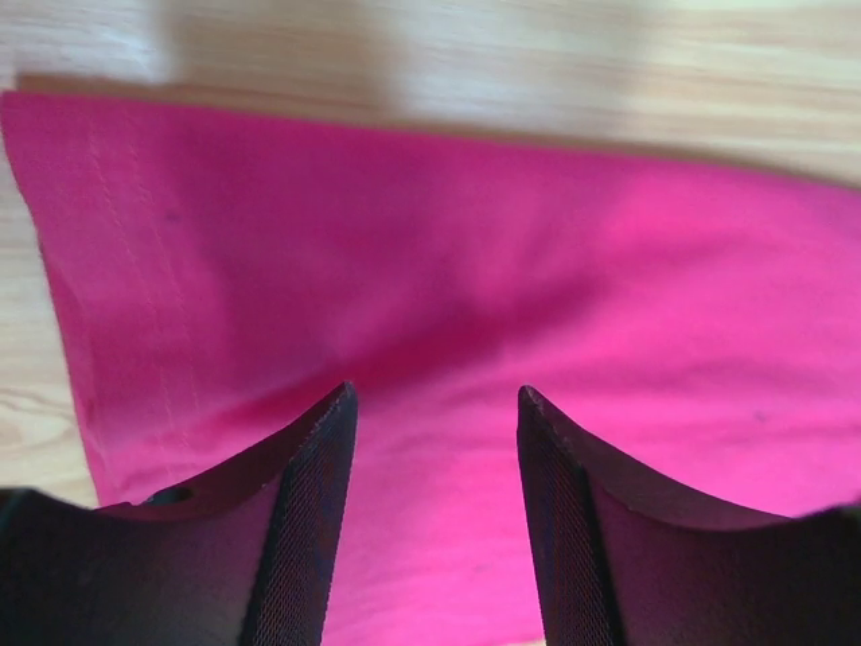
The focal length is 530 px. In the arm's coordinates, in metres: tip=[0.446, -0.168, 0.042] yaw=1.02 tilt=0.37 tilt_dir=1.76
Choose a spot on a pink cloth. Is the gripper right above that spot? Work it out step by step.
Pink cloth: pixel (244, 263)
Spot straight below the gripper: (416, 351)
Offset right in the image ≈ -0.045 m
Offset up in the image ≈ 0.038 m
Image right, in the arm's axes = (cos(yaw), sin(yaw)) = (cos(1.02), sin(1.02)) = (0.523, 0.852)
Image up, in the arm's axes = (-sin(yaw), cos(yaw)) = (-0.852, 0.523)
Move = offset right × image right + offset up × image up = -0.045 × (0.523, 0.852) + 0.038 × (-0.852, 0.523) = (-0.056, -0.018) m
Goal = tip + move = (0.446, -0.168) + (-0.056, -0.018) = (0.390, -0.186) m
Distance to move = √((-0.056)² + (-0.018)²) = 0.059 m
Lined up (within 0.02 m)? 0.059 ≥ 0.02, so no
